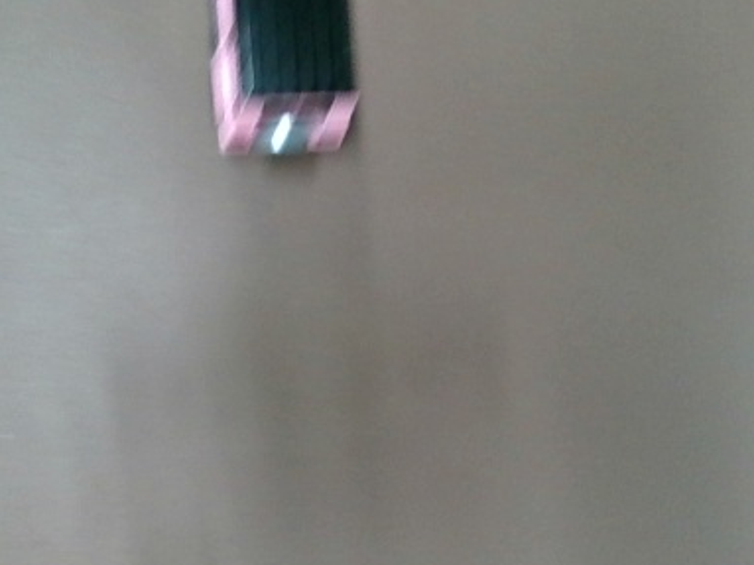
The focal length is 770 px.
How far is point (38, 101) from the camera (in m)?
0.30
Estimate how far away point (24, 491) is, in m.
0.31
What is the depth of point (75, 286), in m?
0.31
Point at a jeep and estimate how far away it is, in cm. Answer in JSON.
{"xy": [286, 40], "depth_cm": 27.6}
